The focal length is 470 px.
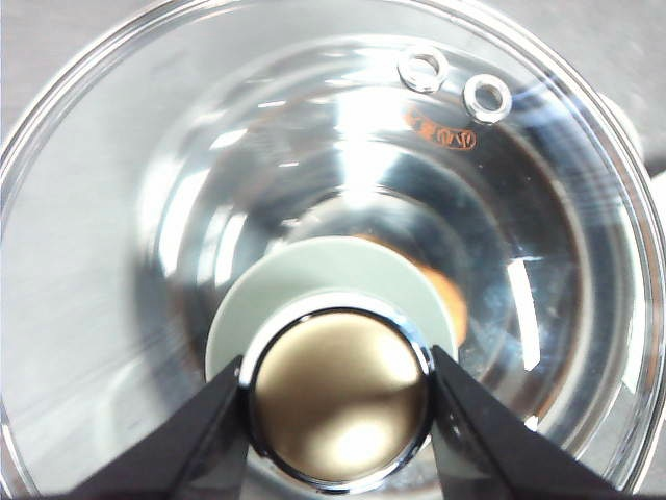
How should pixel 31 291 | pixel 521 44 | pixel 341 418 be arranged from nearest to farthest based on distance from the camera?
1. pixel 341 418
2. pixel 521 44
3. pixel 31 291

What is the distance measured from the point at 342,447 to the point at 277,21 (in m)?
0.36

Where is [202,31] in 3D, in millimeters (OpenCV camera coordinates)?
(-113, -171, 374)

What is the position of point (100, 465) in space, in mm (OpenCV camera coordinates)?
(-178, 156, 344)

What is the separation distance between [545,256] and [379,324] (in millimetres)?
207

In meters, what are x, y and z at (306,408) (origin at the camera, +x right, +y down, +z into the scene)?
(-0.008, 0.031, 0.093)

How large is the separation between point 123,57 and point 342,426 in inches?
5.93

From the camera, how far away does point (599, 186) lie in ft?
0.69

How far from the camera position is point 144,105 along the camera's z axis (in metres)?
0.37

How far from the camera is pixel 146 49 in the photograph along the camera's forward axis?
371 mm

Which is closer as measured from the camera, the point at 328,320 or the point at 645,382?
the point at 328,320

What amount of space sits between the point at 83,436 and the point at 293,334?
330 millimetres

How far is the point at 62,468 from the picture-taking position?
1.125ft

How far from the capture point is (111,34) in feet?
0.55

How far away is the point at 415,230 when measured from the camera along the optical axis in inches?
12.65

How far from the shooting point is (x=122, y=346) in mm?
351

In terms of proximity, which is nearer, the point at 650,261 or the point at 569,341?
the point at 650,261

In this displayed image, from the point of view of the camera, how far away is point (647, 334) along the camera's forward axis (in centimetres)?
19.2

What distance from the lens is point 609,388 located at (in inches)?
8.55

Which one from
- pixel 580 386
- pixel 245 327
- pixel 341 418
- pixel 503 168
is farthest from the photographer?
pixel 503 168

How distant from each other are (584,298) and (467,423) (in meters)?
0.19

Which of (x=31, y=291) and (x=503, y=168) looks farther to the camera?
(x=31, y=291)
